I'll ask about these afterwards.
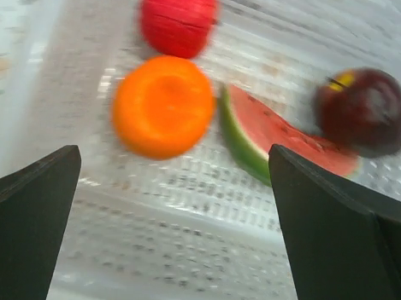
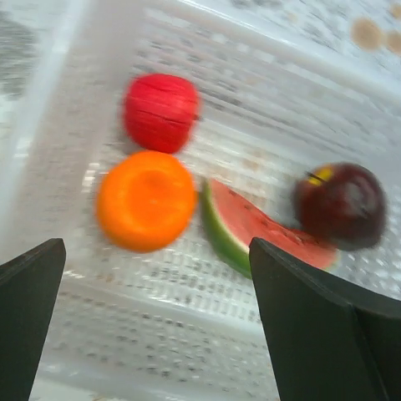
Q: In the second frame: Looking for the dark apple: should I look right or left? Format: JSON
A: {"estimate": "right"}
